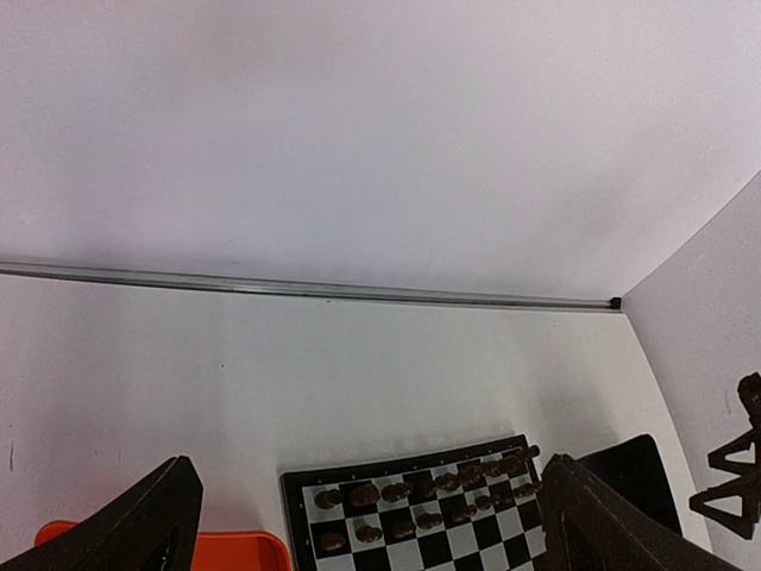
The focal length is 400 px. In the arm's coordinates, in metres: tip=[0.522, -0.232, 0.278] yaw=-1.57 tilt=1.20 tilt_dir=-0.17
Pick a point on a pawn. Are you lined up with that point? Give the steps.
Pawn: pixel (326, 500)
Going straight down, the gripper lands at: (247, 535)
Gap right in the picture ≈ 0.063 m
Gap up in the picture ≈ 0.038 m
Picture right, in the arm's axes = (cos(yaw), sin(yaw)) = (cos(-1.57), sin(-1.57)) = (0.001, -1.000)
Picture up, in the arm's axes = (-sin(yaw), cos(yaw)) = (1.000, 0.001)
Move = gap right × picture right + gap up × picture up = 0.063 × (0.001, -1.000) + 0.038 × (1.000, 0.001) = (0.038, -0.063) m
New position = tip + move = (0.522, -0.232) + (0.038, -0.063) = (0.560, -0.295) m
Length of the move = √(0.038² + (-0.063)²) = 0.074 m
Lined up (within 0.02 m)? 0.074 ≥ 0.02, so no
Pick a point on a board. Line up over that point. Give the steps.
Board: pixel (503, 538)
Going straight down, the gripper lands at: (247, 535)
Gap right in the picture ≈ 0.257 m
Gap up in the picture ≈ 0.005 m
Picture right, in the arm's axes = (cos(yaw), sin(yaw)) = (cos(-1.57), sin(-1.57)) = (0.001, -1.000)
Picture up, in the arm's axes = (-sin(yaw), cos(yaw)) = (1.000, 0.001)
Move = gap right × picture right + gap up × picture up = 0.257 × (0.001, -1.000) + 0.005 × (1.000, 0.001) = (0.005, -0.257) m
New position = tip + move = (0.522, -0.232) + (0.005, -0.257) = (0.527, -0.489) m
Length of the move = √(0.005² + (-0.257)²) = 0.257 m
Lined up to begin with (within 0.02 m)? 0.257 ≥ 0.02, so no
